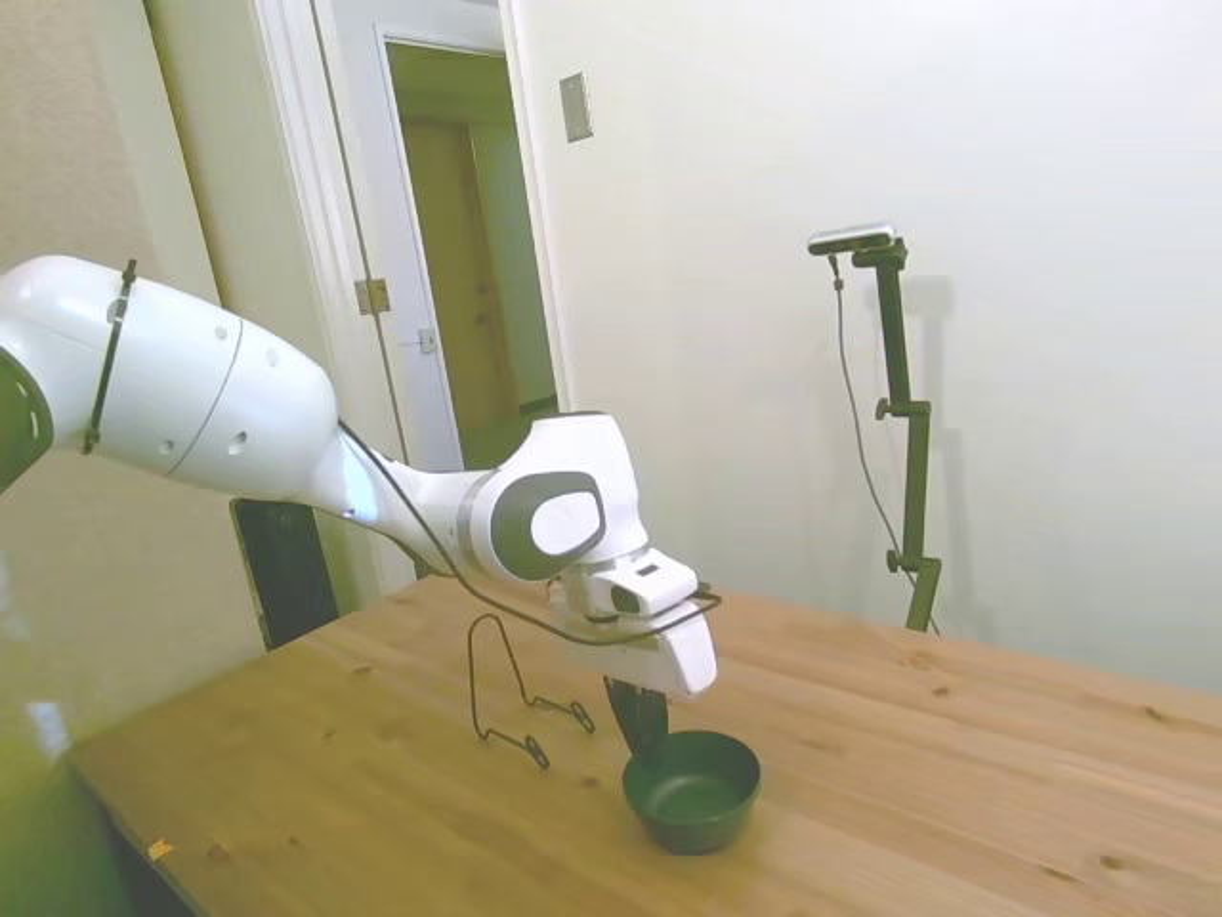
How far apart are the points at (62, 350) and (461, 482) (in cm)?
30.5
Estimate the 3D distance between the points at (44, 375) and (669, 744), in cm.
57.0
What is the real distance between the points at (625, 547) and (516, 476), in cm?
12.6
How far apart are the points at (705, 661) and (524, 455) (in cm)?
23.1
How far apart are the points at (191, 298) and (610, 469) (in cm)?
33.8
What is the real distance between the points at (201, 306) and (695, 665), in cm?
44.8
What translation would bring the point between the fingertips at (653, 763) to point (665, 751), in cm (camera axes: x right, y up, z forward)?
1.0, 1.7, -1.6
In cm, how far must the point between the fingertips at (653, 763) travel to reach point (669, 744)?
3.0
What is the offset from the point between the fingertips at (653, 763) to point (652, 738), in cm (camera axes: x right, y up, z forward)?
-0.3, 3.4, -2.9
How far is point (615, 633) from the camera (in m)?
0.69
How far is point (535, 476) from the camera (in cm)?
59.8
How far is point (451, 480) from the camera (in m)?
0.66
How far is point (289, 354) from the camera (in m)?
0.47
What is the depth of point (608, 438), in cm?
65.6
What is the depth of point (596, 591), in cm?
65.7
